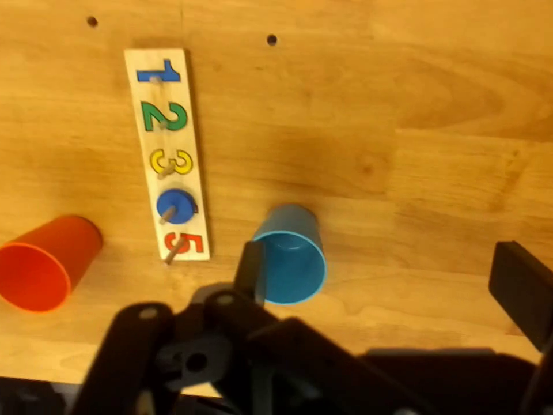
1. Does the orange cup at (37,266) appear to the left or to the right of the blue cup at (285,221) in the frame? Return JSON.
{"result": "left"}
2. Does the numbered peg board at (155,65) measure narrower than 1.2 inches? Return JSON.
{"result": false}
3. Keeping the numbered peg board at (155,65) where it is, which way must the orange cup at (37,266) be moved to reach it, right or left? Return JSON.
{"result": "right"}
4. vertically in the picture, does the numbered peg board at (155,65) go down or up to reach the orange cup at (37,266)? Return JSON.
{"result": "down"}
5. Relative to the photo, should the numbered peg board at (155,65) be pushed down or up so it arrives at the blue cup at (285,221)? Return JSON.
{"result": "down"}
